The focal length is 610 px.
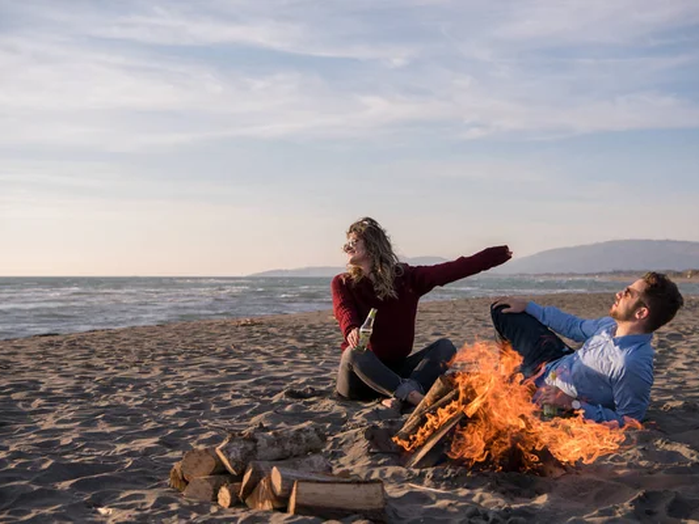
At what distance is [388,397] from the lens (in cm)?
574

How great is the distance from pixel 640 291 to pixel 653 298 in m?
0.10

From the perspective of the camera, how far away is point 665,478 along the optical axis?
3897 mm

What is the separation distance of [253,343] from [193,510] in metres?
7.82

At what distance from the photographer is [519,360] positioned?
17.7 ft

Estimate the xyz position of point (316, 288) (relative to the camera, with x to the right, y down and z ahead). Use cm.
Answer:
(-282, 233, 5248)

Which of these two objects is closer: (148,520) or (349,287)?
(148,520)

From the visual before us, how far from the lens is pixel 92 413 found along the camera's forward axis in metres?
5.84

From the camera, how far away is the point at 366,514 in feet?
10.8

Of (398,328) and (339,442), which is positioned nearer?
(339,442)

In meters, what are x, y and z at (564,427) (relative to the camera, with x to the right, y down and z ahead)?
(1.61, 1.24, 4.56)

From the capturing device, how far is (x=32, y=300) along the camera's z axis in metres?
30.4

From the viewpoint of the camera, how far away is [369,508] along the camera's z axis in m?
3.29

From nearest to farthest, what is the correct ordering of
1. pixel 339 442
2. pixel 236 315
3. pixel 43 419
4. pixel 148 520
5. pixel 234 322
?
pixel 148 520 < pixel 339 442 < pixel 43 419 < pixel 234 322 < pixel 236 315

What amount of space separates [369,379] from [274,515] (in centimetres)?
242

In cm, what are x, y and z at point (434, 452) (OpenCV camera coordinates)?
(57, 129, 410)

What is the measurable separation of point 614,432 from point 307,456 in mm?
2353

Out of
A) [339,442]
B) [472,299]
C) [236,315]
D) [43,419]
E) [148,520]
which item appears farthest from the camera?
[472,299]

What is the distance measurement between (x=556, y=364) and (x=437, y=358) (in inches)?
43.2

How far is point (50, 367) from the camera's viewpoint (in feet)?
28.1

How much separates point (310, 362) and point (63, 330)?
9487 millimetres

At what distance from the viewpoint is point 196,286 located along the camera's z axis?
60.6 m

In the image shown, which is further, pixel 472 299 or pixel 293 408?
pixel 472 299
